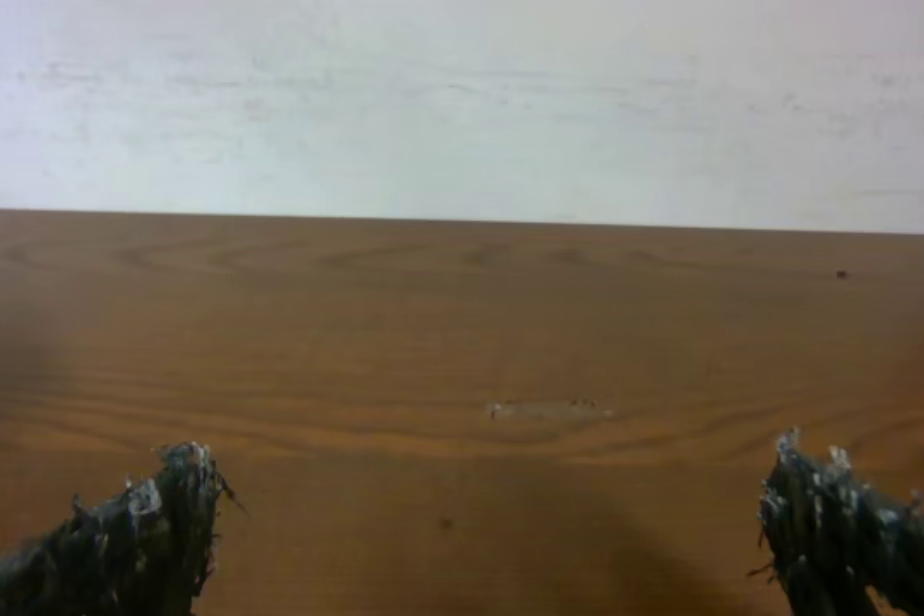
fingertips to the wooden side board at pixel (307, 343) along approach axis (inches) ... 11
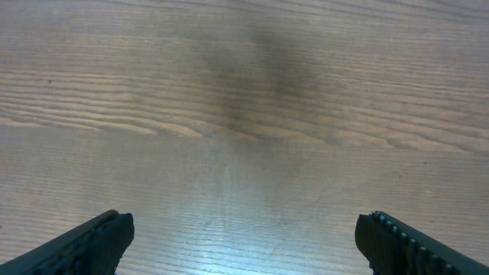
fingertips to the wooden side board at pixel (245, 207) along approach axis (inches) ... 7
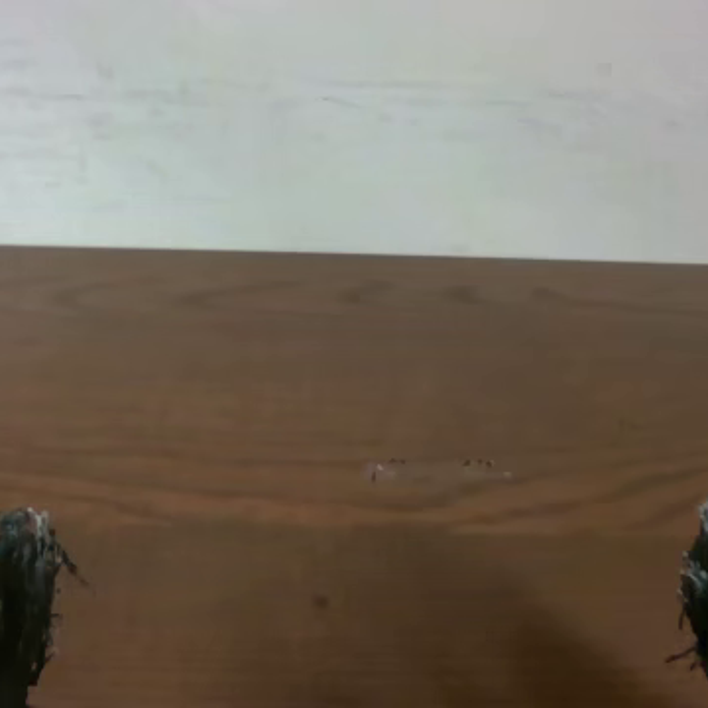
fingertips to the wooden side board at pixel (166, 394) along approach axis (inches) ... 11
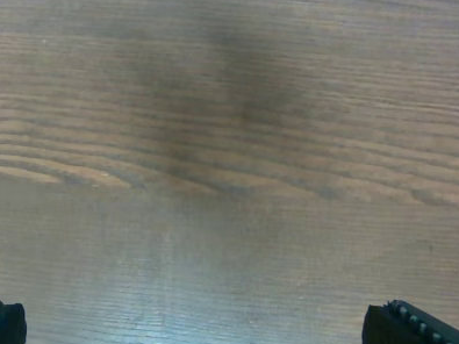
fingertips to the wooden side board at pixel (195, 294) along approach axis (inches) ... 7
